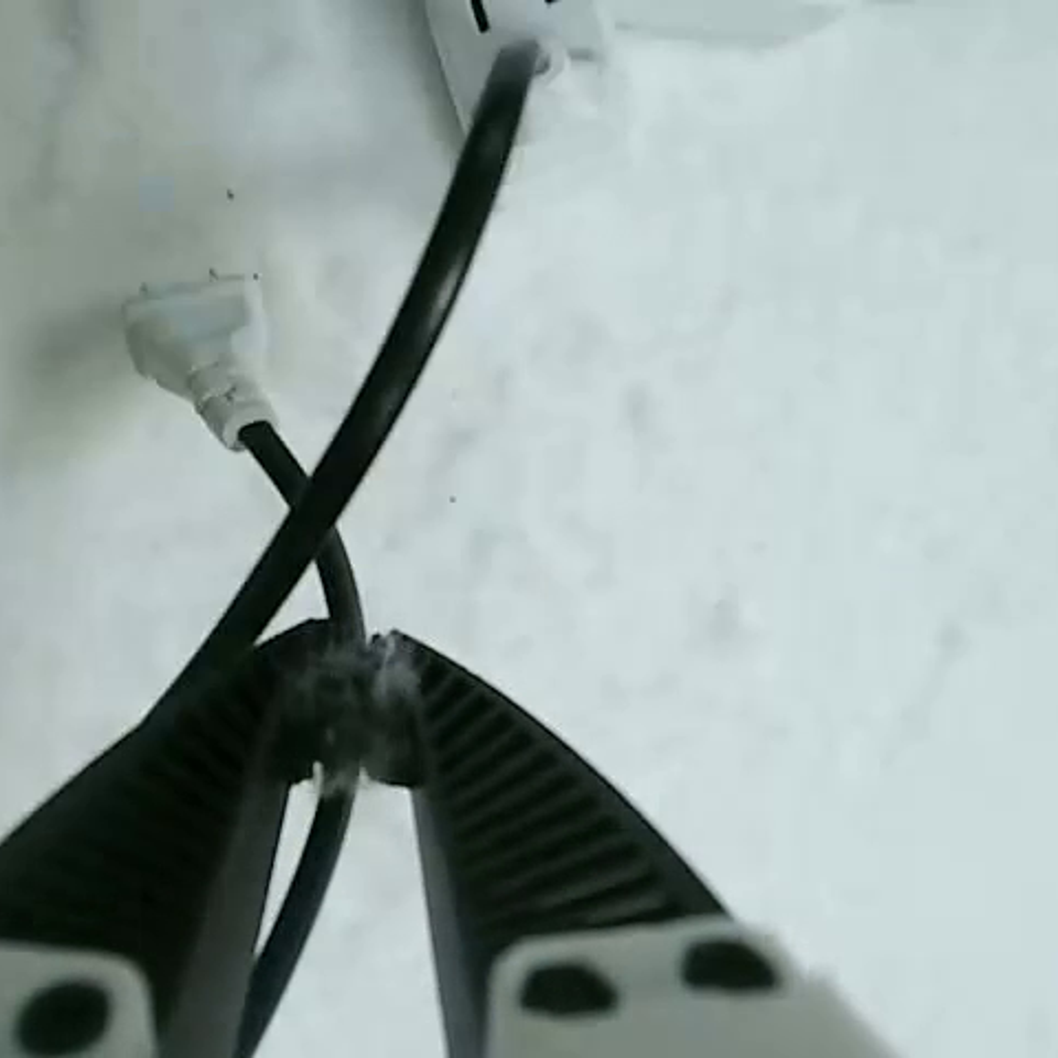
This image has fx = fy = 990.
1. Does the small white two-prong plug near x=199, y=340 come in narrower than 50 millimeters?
Yes
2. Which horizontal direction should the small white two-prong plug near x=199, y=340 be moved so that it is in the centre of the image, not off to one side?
right
